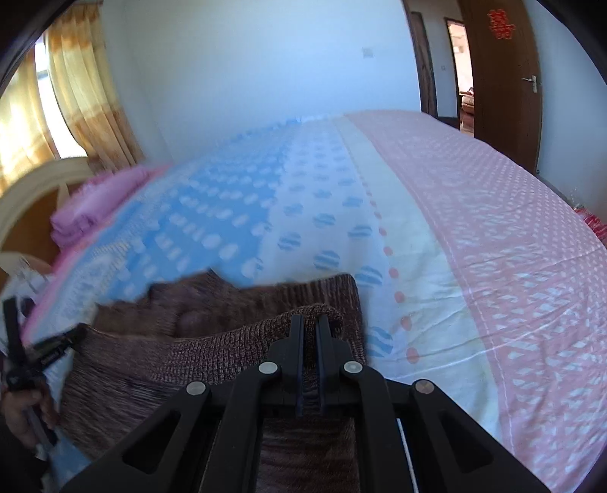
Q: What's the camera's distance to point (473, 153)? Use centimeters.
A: ~41.3 cm
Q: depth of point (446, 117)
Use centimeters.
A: ~280.0 cm
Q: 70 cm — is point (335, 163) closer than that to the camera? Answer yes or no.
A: yes
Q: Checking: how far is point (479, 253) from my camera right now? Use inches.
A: ~8.5 in
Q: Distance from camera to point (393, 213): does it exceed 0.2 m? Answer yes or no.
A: yes
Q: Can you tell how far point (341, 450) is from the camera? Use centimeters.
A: ~10.9 cm
